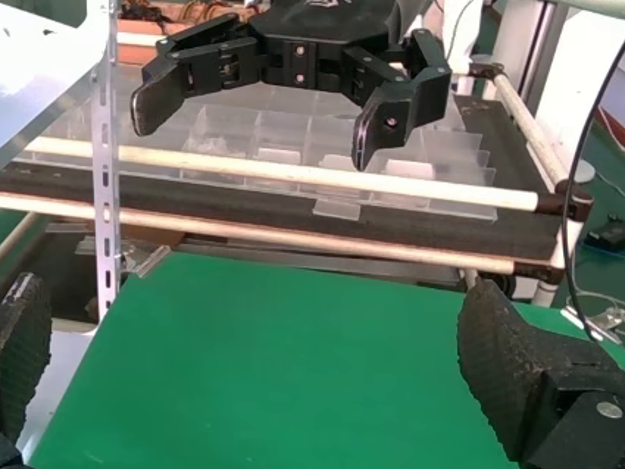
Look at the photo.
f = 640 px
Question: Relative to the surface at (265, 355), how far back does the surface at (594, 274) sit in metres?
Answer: 1.687 m.

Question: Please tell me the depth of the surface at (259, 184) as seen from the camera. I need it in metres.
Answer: 1.035 m.

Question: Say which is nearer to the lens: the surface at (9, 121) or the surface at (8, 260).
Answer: The surface at (9, 121).

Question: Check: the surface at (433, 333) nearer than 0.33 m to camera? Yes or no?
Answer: No.

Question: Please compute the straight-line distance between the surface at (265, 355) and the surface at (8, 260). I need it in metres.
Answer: 1.074 m.

